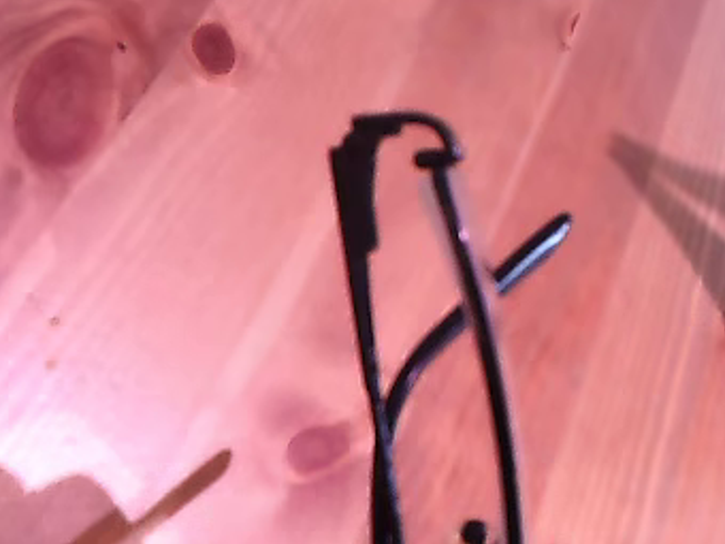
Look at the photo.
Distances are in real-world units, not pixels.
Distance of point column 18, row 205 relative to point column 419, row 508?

It's about 11.1 centimetres.

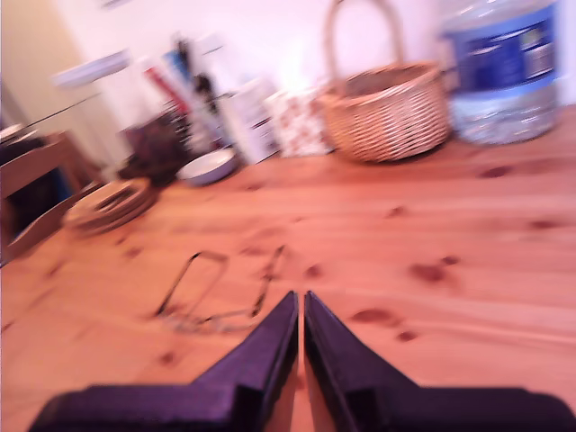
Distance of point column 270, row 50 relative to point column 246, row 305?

It's about 58.0 centimetres.

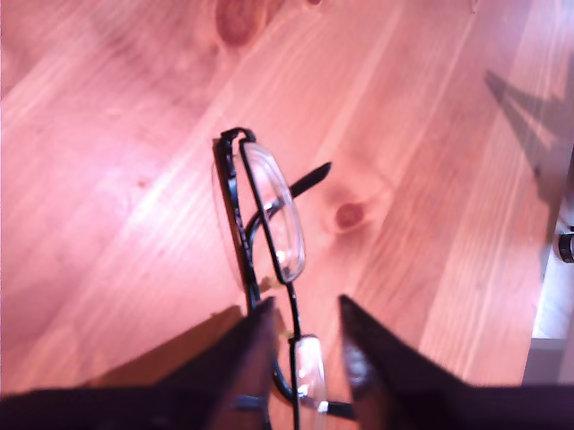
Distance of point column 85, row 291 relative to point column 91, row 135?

It's about 4.7 centimetres.

